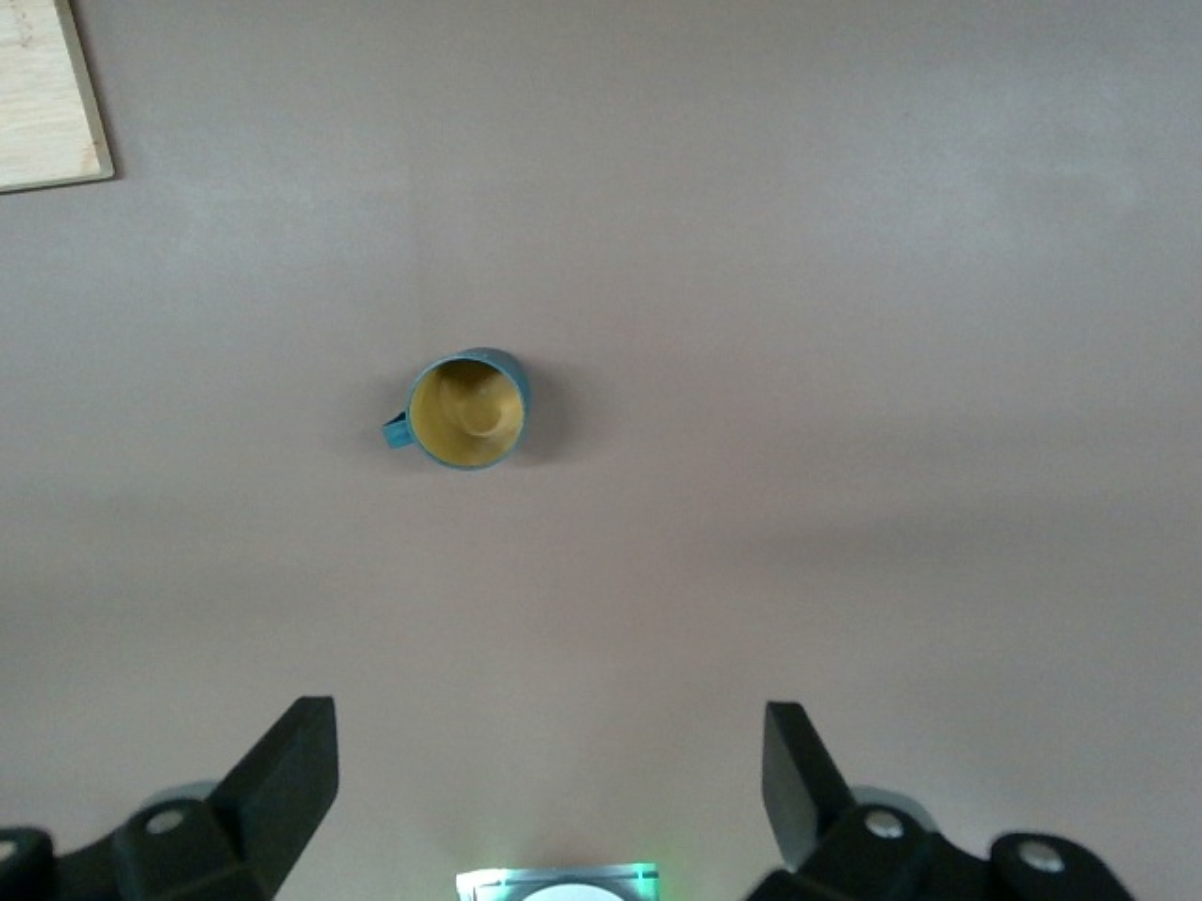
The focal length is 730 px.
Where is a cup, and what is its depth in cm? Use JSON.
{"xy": [464, 412], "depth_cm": 59.2}
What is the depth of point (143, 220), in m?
0.554
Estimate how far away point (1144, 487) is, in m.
0.626
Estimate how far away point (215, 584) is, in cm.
62.5
